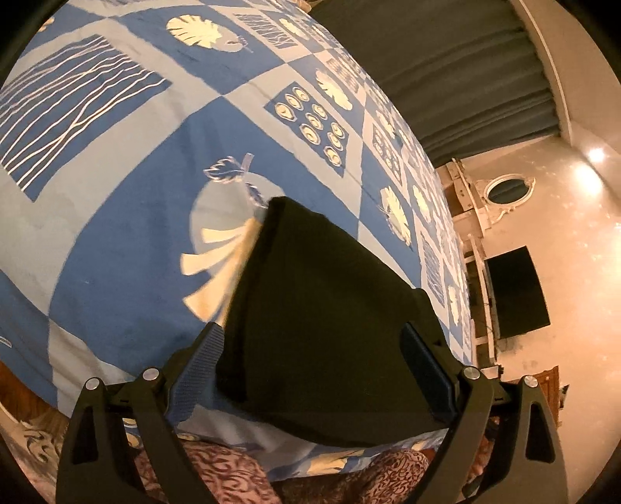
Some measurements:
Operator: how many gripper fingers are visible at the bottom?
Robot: two
Operator: From the camera's viewpoint, is the dark folded pants at column 330, row 310 closer in than the blue-and-white patterned bedsheet at column 128, row 175? Return a boolean.
Robot: False
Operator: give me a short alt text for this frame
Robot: gripper over dark folded cloth on a bed
Operator: Looking at this photo, what's the depth of the surface at column 149, row 205 (inches)? Roughly is fine.
Robot: 5 inches.
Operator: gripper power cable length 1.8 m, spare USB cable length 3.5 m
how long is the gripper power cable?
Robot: 1.8 m
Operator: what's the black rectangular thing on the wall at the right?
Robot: a TV screen
Operator: What is the distance between the dark folded pants at column 330, row 310 and the blue-and-white patterned bedsheet at column 128, row 175, measured point to point (inches)? Roughly is fine.
Robot: 7 inches.
